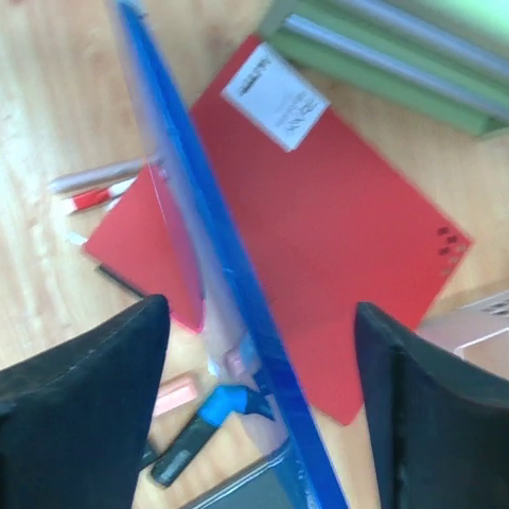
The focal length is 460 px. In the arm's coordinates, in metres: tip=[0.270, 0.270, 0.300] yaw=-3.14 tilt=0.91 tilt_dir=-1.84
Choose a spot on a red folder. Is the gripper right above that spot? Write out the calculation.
Red folder: at (349, 239)
Where the gripper would land: (178, 270)
Offset right in the picture: about 0.161 m
Offset up in the picture: about 0.027 m
Picture right, in the arm's axes = (cos(yaw), sin(yaw)) = (cos(-3.14), sin(-3.14)) = (-1.000, -0.002)
Picture up, in the arm's axes = (-sin(yaw), cos(yaw)) = (0.002, -1.000)
Move = offset right * picture right + offset up * picture up = 0.161 * (-1.000, -0.002) + 0.027 * (0.002, -1.000) = (-0.161, -0.027) m
New position = tip + move = (0.270, 0.270) + (-0.161, -0.027) = (0.109, 0.243) m
Distance to move = sqrt((-0.161)^2 + (-0.027)^2) = 0.163 m
Lined up (within 0.02 m)? 0.163 >= 0.02, so no
